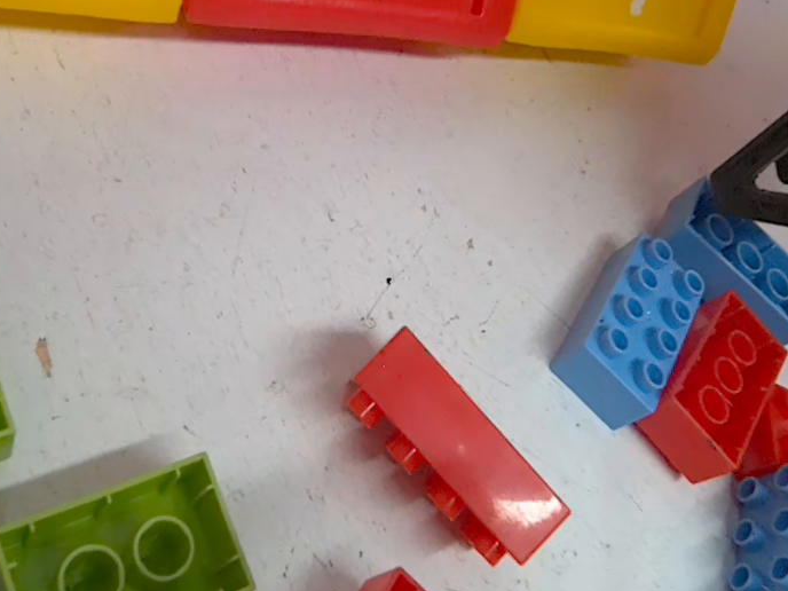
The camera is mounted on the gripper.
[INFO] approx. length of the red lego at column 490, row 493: 0.063m.
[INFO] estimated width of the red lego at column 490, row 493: 0.022m.
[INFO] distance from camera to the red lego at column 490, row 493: 0.200m.
